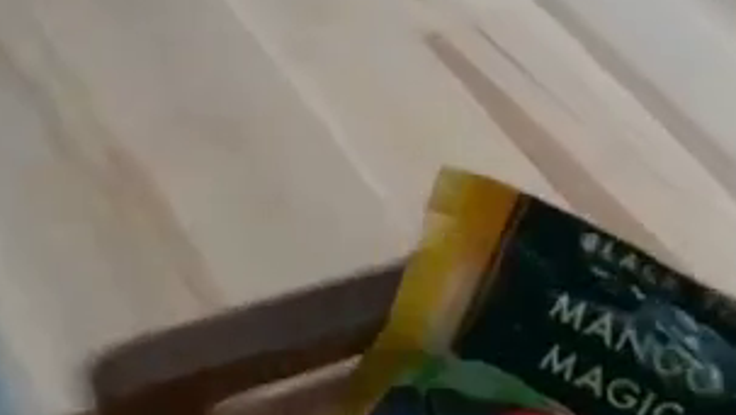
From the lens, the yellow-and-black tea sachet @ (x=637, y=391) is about 10.5 centimeters away.
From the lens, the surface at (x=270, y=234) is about 19.2 centimeters away.
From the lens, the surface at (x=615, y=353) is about 10.6 centimeters away.
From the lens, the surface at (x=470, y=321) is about 10.9 centimeters away.
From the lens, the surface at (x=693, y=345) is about 10.6 centimeters away.
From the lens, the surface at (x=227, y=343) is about 11.6 centimeters away.
